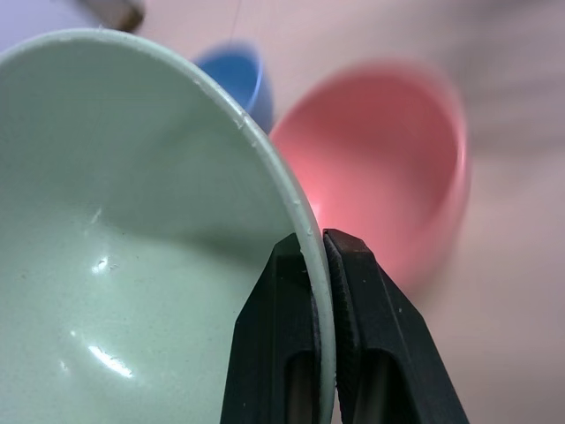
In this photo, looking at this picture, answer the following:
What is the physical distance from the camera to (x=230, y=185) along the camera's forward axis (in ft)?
0.335

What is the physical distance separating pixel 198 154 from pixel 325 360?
67 millimetres

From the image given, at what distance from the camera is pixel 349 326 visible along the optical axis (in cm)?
6.1

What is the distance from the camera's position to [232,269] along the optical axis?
0.114 meters

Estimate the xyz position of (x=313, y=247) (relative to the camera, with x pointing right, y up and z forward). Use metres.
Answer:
(0.006, -0.006, 0.066)

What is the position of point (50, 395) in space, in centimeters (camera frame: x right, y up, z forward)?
(-8.7, -6.8, 13.0)

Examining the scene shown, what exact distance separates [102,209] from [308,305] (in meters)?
0.100

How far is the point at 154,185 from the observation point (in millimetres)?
118

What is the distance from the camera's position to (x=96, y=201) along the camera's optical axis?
130mm

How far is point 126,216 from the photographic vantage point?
130 millimetres

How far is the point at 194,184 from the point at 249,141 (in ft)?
0.166

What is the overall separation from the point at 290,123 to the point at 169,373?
0.183m

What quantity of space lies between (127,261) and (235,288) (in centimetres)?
4.8

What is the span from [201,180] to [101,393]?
92 mm

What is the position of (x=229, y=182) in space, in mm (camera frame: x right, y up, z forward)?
(-15, 9, 101)

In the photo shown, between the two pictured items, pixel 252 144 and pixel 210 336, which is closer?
pixel 252 144

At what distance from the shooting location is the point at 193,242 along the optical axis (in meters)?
0.120

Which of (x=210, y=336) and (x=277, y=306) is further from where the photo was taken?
(x=210, y=336)

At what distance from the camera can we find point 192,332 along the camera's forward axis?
12.1cm

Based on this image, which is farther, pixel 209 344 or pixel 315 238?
pixel 209 344

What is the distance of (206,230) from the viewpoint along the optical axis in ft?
0.380
